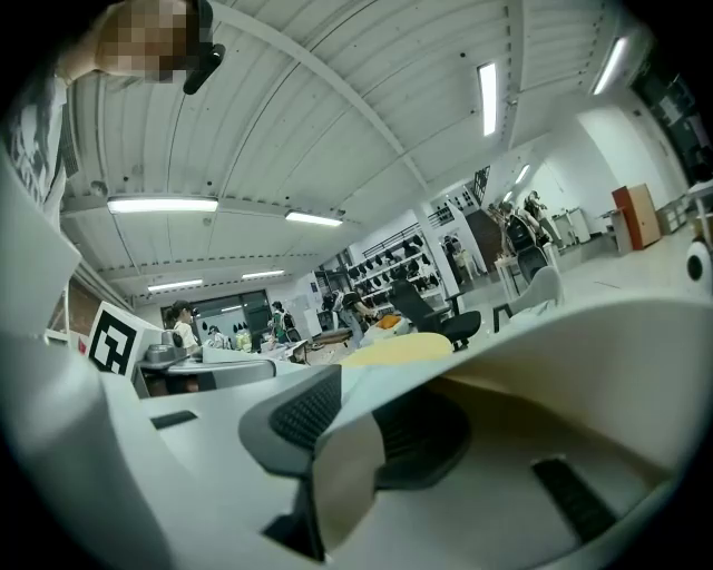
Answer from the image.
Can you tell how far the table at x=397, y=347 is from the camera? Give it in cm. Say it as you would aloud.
eighty-one centimetres
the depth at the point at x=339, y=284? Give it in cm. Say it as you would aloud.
five hundred forty centimetres
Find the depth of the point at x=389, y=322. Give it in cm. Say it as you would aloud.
three hundred forty-six centimetres
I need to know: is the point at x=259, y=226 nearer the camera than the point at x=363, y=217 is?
yes
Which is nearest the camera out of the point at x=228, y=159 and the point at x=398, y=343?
the point at x=398, y=343
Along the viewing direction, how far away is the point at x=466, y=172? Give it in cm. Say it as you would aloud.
two hundred seventy-seven centimetres
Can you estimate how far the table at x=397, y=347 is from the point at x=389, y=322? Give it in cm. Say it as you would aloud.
two hundred seventy-five centimetres
